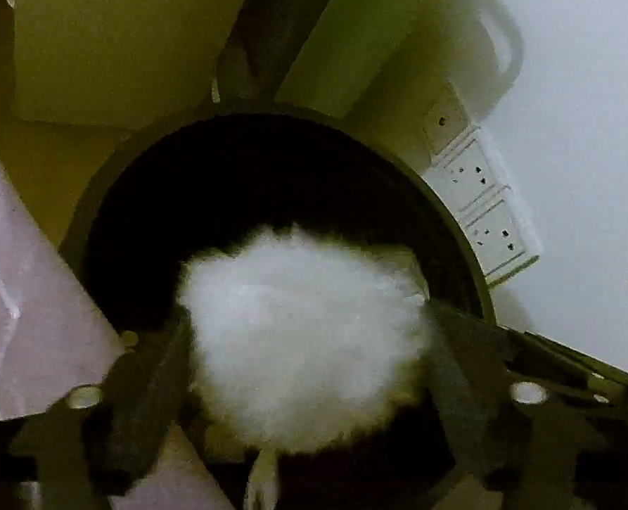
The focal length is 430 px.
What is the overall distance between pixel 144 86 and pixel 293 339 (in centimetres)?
70.2

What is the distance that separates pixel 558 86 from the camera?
391 mm

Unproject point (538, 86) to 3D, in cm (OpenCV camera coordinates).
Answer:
(25.6, -18.3, 41.5)

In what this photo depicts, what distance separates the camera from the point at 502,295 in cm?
47.3

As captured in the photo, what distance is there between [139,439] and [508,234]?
465 millimetres

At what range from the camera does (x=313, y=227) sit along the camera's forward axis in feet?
1.237

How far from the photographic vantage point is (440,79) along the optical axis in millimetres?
540

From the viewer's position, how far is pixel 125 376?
0.272ft

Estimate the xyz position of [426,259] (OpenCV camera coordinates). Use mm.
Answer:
(89, 5, 335)

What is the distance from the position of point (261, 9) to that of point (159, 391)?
49.6cm

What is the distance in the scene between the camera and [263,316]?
10.9 centimetres

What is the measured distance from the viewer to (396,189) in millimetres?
325

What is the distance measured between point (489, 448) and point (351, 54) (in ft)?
1.533

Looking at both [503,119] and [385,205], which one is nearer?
[385,205]

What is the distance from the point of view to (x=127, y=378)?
8.2 cm

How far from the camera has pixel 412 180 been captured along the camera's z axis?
1.036 feet

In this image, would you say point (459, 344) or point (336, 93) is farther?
point (336, 93)

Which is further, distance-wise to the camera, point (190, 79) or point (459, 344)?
point (190, 79)

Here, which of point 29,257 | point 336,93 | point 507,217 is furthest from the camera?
point 336,93

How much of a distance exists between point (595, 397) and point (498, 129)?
16.36 inches

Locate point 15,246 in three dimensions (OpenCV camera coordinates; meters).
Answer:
(-0.097, 0.000, 0.117)

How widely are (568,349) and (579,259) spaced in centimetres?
24.6

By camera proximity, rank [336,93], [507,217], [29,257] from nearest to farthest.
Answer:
[29,257]
[507,217]
[336,93]
